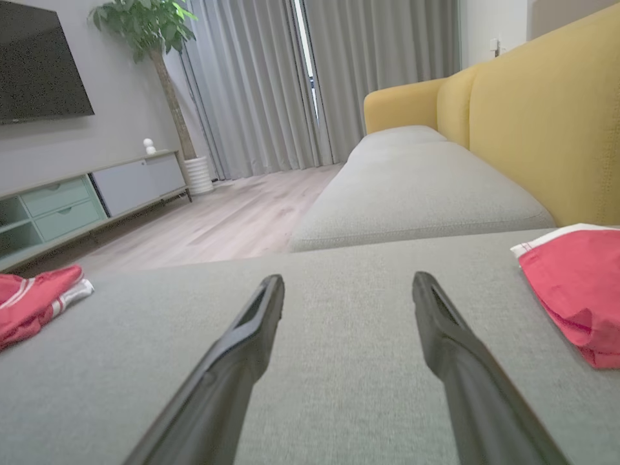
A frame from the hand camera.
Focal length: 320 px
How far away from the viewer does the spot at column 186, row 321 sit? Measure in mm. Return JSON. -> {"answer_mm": 359}
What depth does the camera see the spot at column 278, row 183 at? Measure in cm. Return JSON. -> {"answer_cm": 332.9}
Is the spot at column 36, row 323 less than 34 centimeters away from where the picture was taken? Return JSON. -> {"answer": false}
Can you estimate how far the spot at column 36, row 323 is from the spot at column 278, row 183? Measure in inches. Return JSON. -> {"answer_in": 116.7}
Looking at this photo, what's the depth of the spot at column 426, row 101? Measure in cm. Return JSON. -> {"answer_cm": 255.3}
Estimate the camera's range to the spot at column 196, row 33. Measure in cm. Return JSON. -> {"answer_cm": 375.8}
